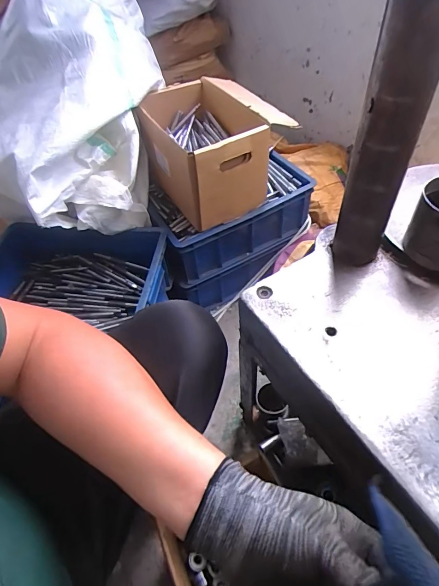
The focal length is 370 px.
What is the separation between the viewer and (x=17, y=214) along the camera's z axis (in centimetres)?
83.1

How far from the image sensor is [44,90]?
71.3cm

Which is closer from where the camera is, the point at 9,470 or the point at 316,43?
the point at 9,470

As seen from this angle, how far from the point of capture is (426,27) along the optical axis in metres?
0.294

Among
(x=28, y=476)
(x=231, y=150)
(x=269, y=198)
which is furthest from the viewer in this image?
(x=269, y=198)

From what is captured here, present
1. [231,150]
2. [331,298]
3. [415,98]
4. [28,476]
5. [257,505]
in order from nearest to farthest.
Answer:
[257,505] → [415,98] → [28,476] → [331,298] → [231,150]

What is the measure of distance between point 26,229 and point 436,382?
87.0cm

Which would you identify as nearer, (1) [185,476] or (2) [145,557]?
(1) [185,476]

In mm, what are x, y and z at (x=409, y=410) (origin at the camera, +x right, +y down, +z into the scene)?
(201, 122, 404)

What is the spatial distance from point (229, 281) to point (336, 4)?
0.840m

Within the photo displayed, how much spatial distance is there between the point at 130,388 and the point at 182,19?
4.384ft

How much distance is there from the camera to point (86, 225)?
734 millimetres

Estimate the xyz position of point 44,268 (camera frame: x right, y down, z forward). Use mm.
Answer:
(-425, -64, 882)

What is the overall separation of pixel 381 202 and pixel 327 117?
914mm

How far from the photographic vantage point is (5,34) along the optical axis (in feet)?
2.363

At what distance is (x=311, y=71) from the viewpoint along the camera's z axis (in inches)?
45.62

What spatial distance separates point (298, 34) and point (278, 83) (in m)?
0.192

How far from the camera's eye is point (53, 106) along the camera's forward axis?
663 millimetres

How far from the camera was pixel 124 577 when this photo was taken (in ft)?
2.280

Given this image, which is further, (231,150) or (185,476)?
(231,150)

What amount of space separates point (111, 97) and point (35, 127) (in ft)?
0.562

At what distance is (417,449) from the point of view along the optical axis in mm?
382

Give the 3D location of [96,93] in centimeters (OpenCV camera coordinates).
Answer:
(-25.6, -41.4, 72.3)
